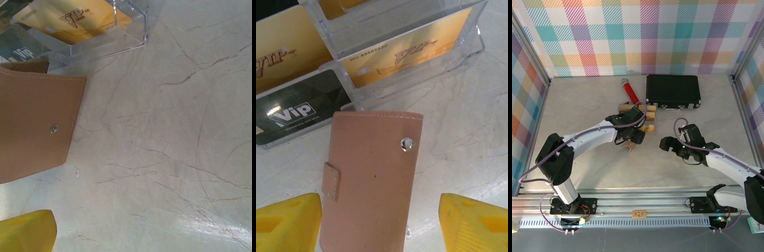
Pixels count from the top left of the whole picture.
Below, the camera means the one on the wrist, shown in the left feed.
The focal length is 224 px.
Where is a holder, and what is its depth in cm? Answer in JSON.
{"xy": [31, 130], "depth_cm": 19.5}
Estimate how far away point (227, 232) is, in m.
0.141
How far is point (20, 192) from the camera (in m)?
0.340
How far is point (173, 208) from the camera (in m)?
0.166
